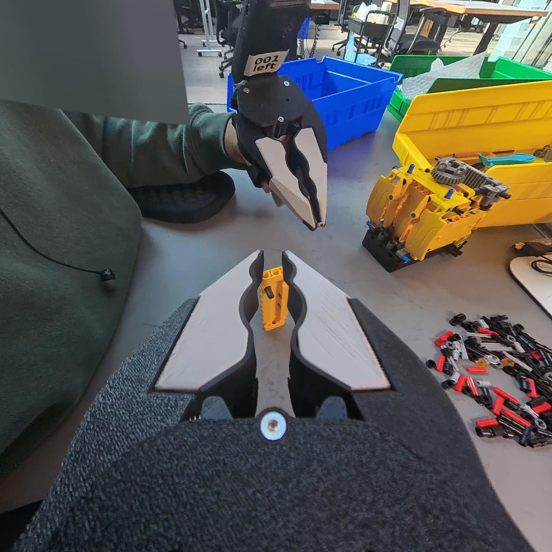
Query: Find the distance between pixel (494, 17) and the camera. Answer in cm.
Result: 206.8 centimetres
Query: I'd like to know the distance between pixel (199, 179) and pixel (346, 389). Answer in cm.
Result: 36.4 centimetres
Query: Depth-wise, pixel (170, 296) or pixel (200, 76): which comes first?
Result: pixel (170, 296)
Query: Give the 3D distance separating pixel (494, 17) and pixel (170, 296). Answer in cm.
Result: 360.6 centimetres
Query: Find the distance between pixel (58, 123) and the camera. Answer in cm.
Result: 23.3 centimetres
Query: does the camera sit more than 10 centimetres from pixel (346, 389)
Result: no
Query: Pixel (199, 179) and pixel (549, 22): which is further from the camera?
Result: pixel (549, 22)
